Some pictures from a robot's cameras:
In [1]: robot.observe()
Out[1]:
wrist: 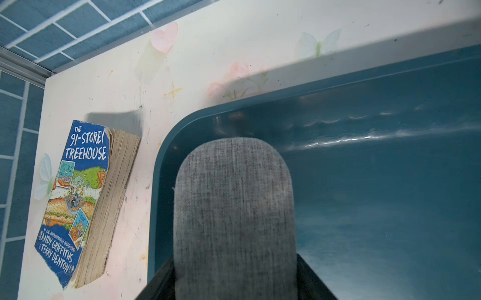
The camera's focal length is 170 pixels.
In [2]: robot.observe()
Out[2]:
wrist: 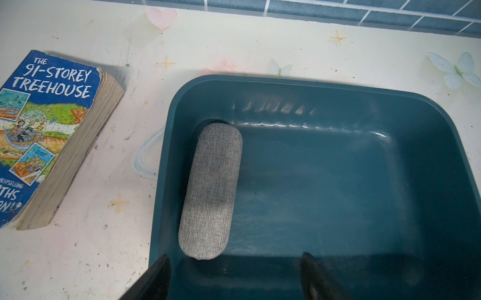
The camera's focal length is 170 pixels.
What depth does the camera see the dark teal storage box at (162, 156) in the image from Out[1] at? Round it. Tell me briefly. 15 cm from the camera.
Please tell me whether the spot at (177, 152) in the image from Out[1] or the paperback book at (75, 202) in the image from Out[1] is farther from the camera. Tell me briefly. the paperback book at (75, 202) in the image from Out[1]
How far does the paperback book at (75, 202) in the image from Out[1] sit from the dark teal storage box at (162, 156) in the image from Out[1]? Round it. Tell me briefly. Just about 20 cm.
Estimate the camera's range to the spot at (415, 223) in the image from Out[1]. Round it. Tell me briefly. Its depth is about 14 cm.
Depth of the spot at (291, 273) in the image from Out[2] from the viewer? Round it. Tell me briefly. Estimated at 21 cm.
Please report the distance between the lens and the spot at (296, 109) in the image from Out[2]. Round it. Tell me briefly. Maybe 24 cm.
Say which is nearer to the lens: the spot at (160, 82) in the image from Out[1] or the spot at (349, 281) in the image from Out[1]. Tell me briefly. The spot at (349, 281) in the image from Out[1] is closer to the camera.
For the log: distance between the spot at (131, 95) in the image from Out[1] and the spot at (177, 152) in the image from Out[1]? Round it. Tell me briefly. roughly 19 cm
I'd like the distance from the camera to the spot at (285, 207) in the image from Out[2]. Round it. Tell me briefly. I'd say 23 cm.
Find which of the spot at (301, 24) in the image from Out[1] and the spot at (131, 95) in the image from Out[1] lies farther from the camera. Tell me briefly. The spot at (131, 95) in the image from Out[1] lies farther out.
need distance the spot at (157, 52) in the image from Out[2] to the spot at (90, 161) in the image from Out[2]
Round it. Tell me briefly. ~19 cm
